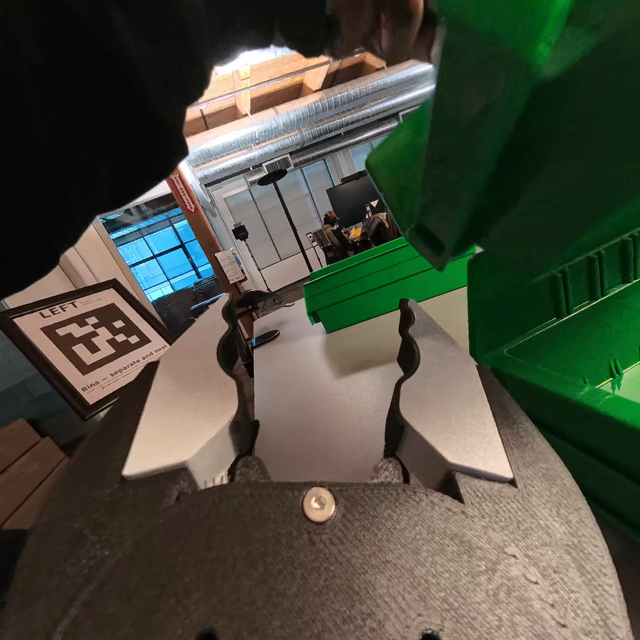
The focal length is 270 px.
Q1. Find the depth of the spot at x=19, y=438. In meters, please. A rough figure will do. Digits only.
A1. 1.7

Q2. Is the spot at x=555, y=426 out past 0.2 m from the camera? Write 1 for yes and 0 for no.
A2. 0

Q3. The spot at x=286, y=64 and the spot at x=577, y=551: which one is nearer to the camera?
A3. spot at x=577, y=551

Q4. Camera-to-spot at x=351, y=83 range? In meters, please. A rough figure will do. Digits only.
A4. 4.4

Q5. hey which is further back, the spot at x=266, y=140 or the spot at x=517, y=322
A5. spot at x=266, y=140

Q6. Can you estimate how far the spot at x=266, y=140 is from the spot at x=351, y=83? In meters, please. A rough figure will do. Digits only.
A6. 1.7

